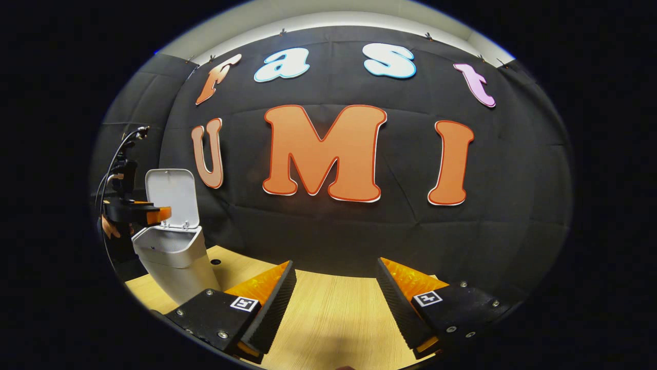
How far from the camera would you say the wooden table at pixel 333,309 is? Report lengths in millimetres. 383 mm
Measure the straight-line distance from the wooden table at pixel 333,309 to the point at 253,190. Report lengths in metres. 0.516 m
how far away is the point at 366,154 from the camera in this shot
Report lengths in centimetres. 42.5 cm
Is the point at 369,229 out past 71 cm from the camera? no
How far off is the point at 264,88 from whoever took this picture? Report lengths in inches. 17.4 in
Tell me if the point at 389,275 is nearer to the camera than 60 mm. no
